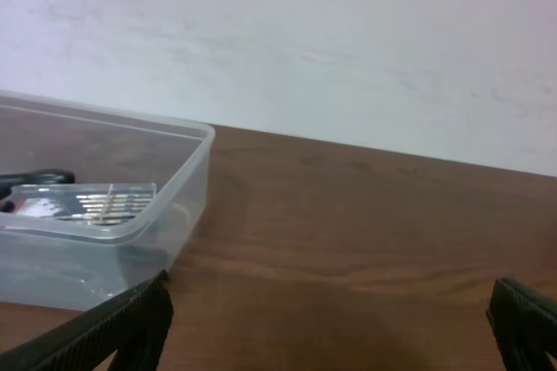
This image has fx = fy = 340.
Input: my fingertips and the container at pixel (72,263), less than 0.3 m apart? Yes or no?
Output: Yes
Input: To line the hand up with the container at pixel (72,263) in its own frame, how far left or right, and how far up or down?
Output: Left by 0.172 m / down by 0.070 m
